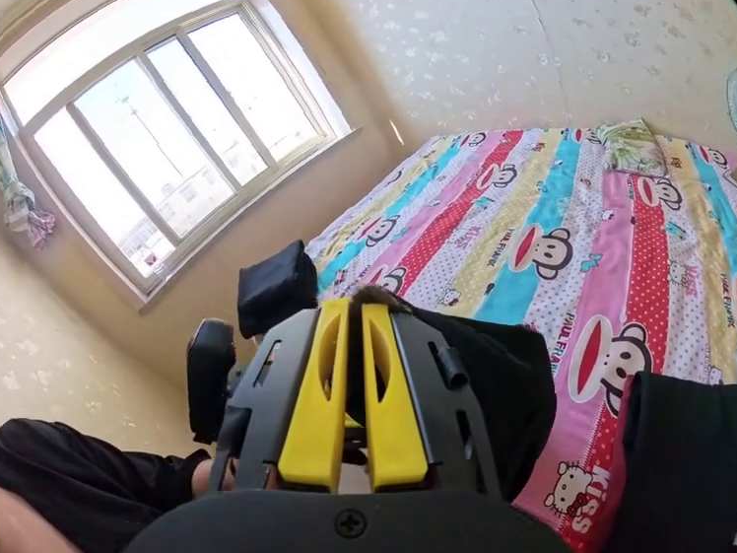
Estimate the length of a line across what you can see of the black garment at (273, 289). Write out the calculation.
True span ≈ 29.4 cm
Edge pixels: (238, 308), (314, 269)
Span in pixels = √((314 - 238)² + (308 - 269)²) = 85 px
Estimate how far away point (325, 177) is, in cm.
154.5
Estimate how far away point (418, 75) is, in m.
1.193
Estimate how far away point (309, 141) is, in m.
1.641
